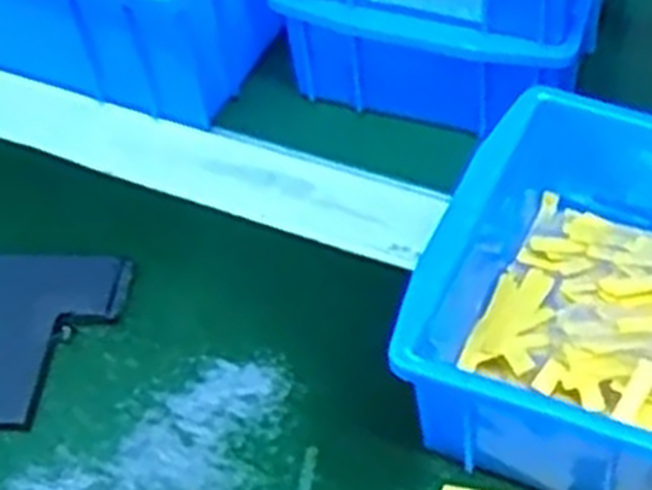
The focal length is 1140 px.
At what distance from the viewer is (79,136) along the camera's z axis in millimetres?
510

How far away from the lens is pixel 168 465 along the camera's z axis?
408 millimetres

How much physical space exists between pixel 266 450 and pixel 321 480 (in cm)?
2.3

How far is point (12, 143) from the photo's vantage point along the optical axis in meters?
0.516

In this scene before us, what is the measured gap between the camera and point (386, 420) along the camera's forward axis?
410mm

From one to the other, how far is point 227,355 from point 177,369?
1.9 centimetres

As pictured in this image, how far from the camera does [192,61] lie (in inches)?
19.59

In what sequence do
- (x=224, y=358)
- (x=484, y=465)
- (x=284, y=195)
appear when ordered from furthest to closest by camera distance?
1. (x=284, y=195)
2. (x=224, y=358)
3. (x=484, y=465)

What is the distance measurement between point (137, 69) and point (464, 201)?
0.184 m

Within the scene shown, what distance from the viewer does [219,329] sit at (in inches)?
17.37

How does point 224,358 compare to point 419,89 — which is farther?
point 419,89

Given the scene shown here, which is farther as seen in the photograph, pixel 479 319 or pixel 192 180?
pixel 192 180

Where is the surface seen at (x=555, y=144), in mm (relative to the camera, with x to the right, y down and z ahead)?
(88, -38, 428)

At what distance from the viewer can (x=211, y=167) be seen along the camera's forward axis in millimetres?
497

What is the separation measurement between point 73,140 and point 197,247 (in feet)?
0.289

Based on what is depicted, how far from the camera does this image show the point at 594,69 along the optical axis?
2.071ft

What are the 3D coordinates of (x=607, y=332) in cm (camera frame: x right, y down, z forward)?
(9.8, 3.1, 39.1)

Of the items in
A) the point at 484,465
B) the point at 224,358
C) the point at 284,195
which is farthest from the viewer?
the point at 284,195

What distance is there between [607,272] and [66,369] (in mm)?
203

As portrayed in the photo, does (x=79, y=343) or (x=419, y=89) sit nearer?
(x=79, y=343)

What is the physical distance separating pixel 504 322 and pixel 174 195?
0.157 metres

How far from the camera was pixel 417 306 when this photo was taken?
365 mm

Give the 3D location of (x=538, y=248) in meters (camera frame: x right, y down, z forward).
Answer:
(0.080, 0.001, 0.425)
